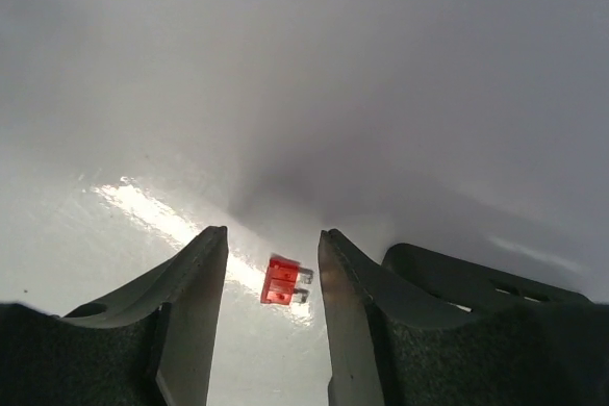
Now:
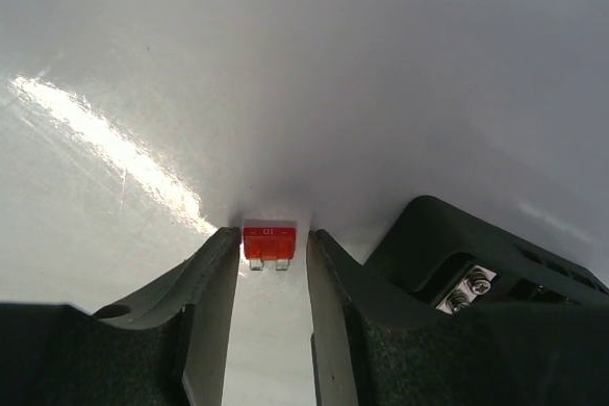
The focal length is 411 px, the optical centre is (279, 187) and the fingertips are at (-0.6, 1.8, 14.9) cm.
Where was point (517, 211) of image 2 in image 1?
[494, 247]
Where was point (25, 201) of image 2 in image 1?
[72, 287]
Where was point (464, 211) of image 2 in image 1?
[439, 253]
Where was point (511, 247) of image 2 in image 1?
[486, 282]
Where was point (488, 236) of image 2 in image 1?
[461, 274]
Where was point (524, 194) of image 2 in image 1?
[495, 231]
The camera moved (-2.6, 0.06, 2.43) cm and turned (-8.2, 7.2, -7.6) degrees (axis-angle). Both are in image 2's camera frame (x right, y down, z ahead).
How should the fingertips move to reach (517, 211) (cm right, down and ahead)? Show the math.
Same point in image 1: (494, 247)
Lens distortion: small
With the camera's turn undone = (494, 247) rotated by (8.2, -7.2, 7.6) degrees = (424, 209)
Disparity in x = 424 - 517 = -93 px
Pixels from centre = 424 - 279 = 145 px
Depth = (focal length × move right - pixels from centre × move ahead) / disparity = (411 × (-2.6) - 145 × 2.43) / (-93) = (-1068.6 - 352.35) / (-93) = -1420.95 / (-93) = 15.3 cm
Right of the camera = (x - centre x) × depth / focal length = (517 - 279) × 15.3 / 411 = 8.9 cm
Down from the camera = (y - centre y) × depth / focal length = (211 - 187) × 15.3 / 411 = 0.9 cm
From the fingertips = (right, down, depth) - fingertips = (8.9, 0.9, 15.3) - (-0.6, 1.8, 14.9) = (9.5, -0.9, 0.4) cm
Between the fingers? no
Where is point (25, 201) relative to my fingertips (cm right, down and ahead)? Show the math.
Same point in image 1: (72, 287)
Lens distortion: small
With the camera's turn undone = (72, 287) rotated by (8.2, -7.2, 7.6) degrees = (-1, 199)
Disparity in x = -1 - 25 = -26 px
Pixels from centre = -1 - 279 = -280 px
Depth = (focal length × move right - pixels from centre × move ahead) / disparity = (411 × (-2.6) - (-280) × 2.43) / (-26) = (-1068.6 - (-680.4)) / (-26) = -388.2 / (-26) = 14.9 cm
Right of the camera = (x - centre x) × depth / focal length = (25 - 279) × 14.9 / 411 = -9.2 cm
Down from the camera = (y - centre y) × depth / focal length = (201 - 187) × 14.9 / 411 = 0.5 cm
From the fingertips = (right, down, depth) - fingertips = (-9.2, 0.5, 14.9) - (-0.6, 1.8, 14.9) = (-8.6, -1.3, 0.0) cm
Between the fingers? no
